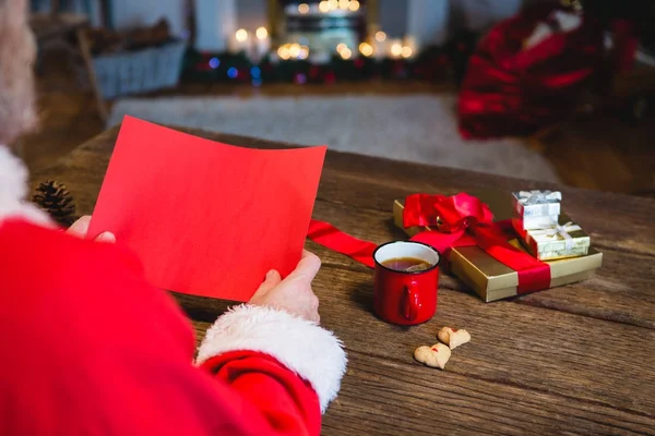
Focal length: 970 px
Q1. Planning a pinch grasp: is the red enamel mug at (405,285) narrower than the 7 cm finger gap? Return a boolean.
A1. False

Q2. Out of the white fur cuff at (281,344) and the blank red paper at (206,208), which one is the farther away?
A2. The blank red paper

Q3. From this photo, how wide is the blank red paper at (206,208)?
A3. Approx. 23.1 cm

